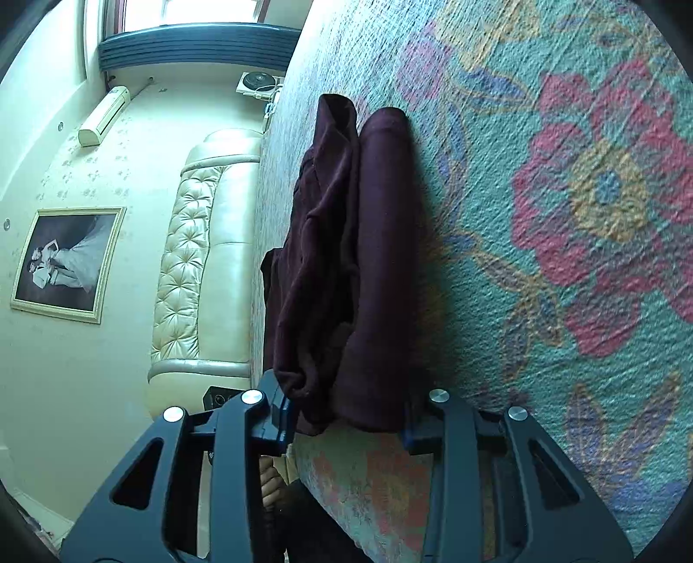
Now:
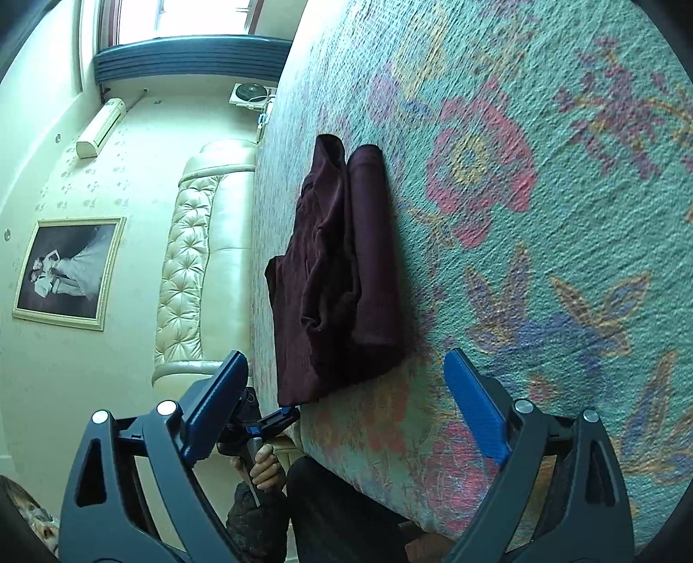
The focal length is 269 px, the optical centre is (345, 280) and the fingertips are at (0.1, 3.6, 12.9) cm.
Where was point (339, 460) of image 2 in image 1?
[340, 514]
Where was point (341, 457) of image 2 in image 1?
[343, 514]
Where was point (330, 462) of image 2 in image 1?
[329, 509]
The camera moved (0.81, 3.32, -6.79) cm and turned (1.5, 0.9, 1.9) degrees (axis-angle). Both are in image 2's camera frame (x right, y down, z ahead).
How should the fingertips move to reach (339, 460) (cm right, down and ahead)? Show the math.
In image 1: (340, 514)
Lens distortion: too large to triangulate
Estimated depth ≈ 23.9 cm
Right of the camera ≈ -0.6 cm
Down from the camera ≈ 19.1 cm
From the fingertips = (right, down, depth) − fingertips = (-0.6, 19.1, 23.9) − (0.1, 3.6, 12.9) = (-0.7, 15.5, 11.0) cm
Is that point where the fingertips would close? no
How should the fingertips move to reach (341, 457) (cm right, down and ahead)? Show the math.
In image 1: (343, 514)
Lens distortion: too large to triangulate
Estimated depth ≈ 23.3 cm
Right of the camera ≈ -0.3 cm
Down from the camera ≈ 18.3 cm
From the fingertips = (right, down, depth) − fingertips = (-0.3, 18.3, 23.3) − (0.1, 3.6, 12.9) = (-0.4, 14.7, 10.4) cm
Is that point where the fingertips would close? no
